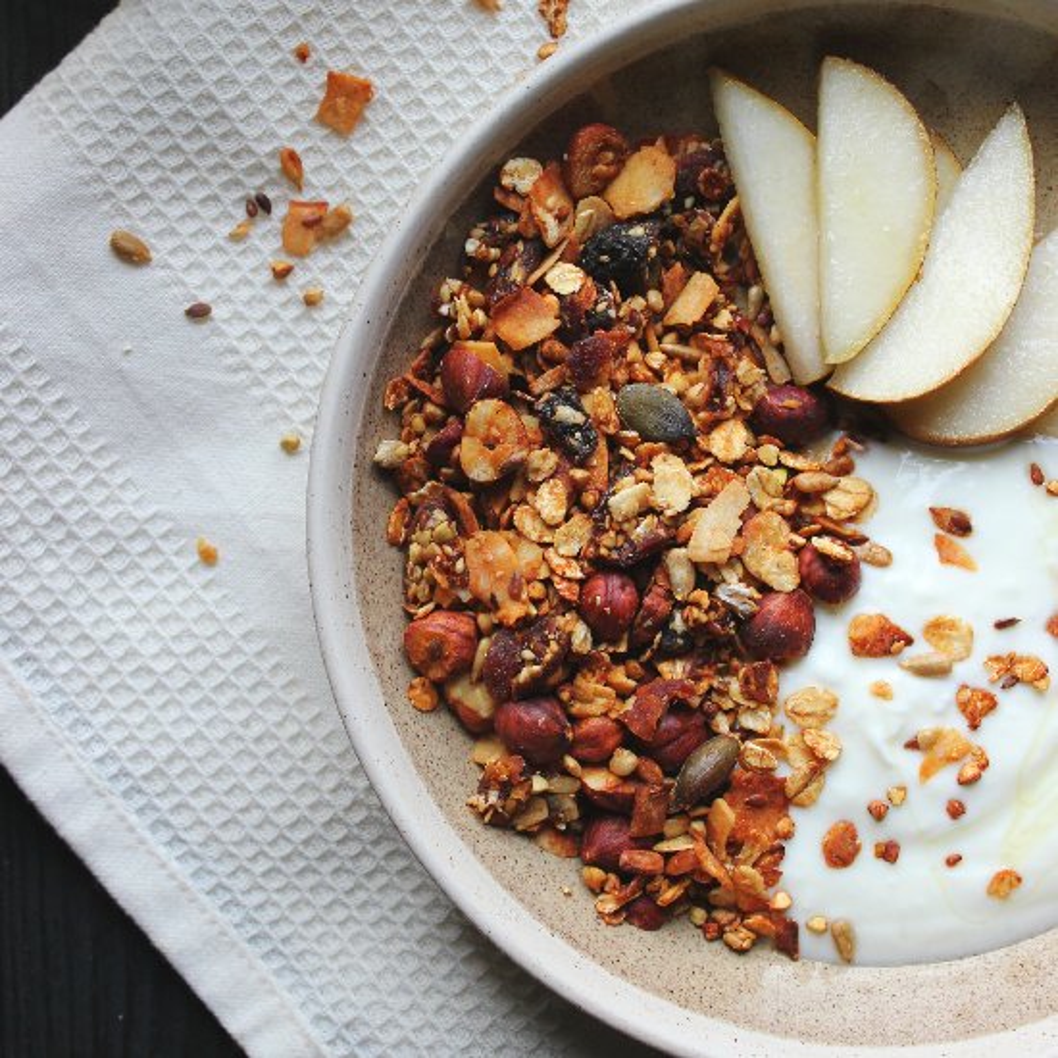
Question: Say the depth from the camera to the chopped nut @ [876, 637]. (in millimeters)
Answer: 405

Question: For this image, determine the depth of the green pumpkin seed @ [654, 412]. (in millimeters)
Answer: 400

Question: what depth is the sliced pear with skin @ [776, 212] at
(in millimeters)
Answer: 405

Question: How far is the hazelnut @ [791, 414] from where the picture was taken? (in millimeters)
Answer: 404

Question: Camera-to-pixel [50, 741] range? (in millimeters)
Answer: 442

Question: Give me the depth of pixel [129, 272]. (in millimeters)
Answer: 440

